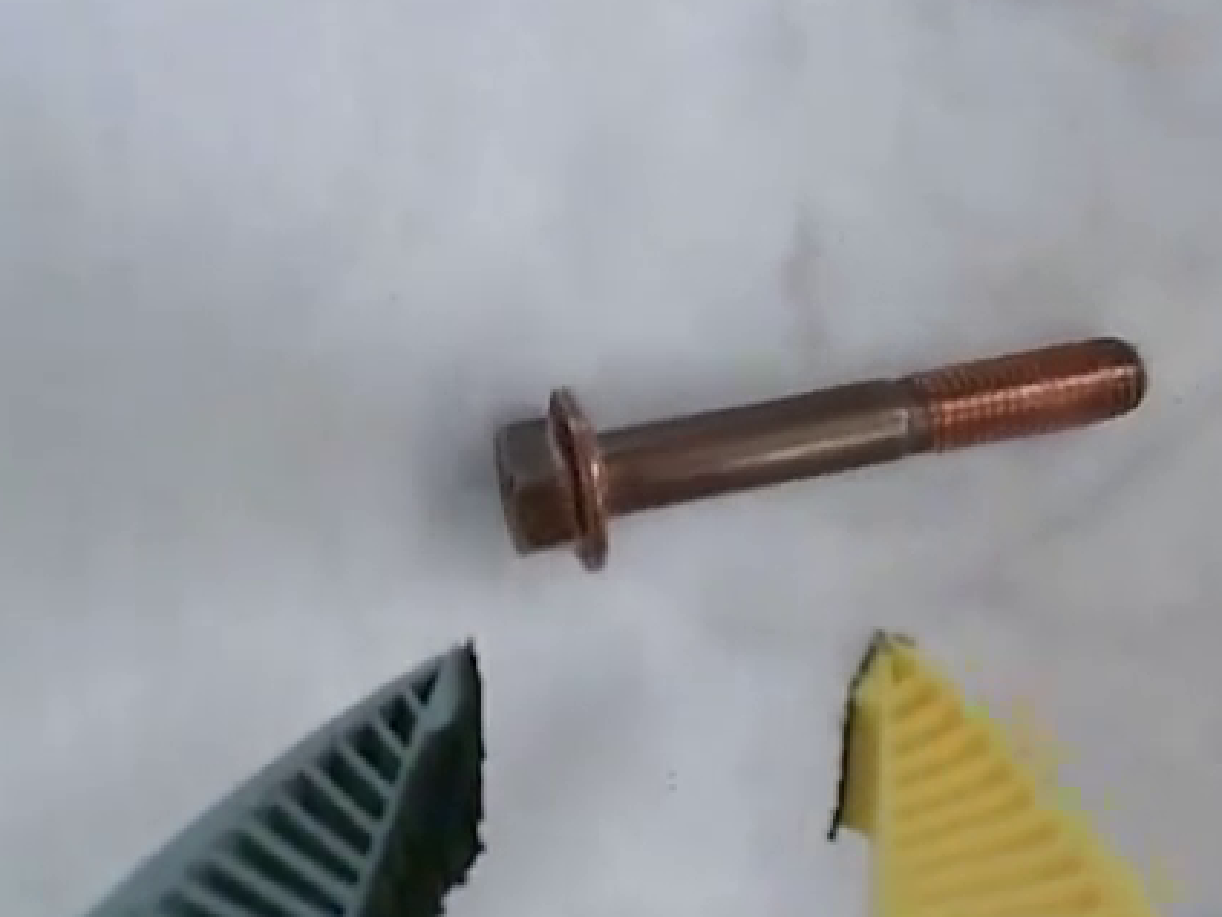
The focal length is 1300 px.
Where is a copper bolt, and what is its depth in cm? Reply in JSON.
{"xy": [814, 436], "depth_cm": 14.8}
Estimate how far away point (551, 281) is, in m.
0.154
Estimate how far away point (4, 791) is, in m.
0.156
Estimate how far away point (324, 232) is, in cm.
15.1
